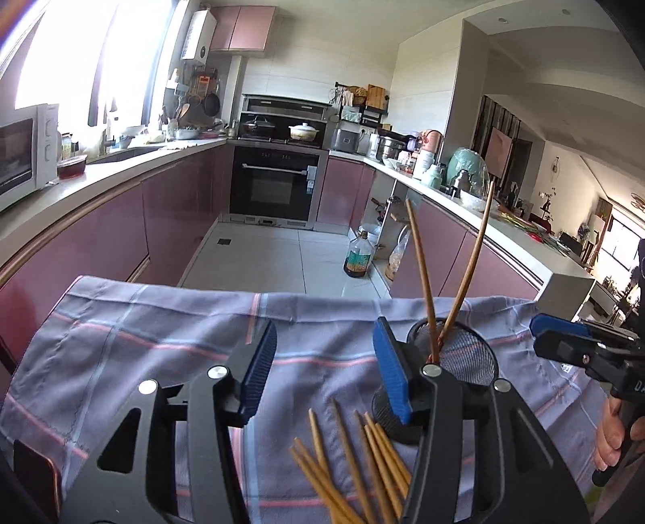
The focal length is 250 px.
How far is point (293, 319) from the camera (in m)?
0.287
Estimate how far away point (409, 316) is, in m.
0.330
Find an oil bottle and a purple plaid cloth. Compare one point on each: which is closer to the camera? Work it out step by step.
Oil bottle: pixel (357, 258), depth ≈ 173.7 cm
Purple plaid cloth: pixel (141, 335), depth ≈ 20.3 cm
Compare the depths: 20.3 < 173.7
Closer: purple plaid cloth
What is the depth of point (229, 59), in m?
1.782
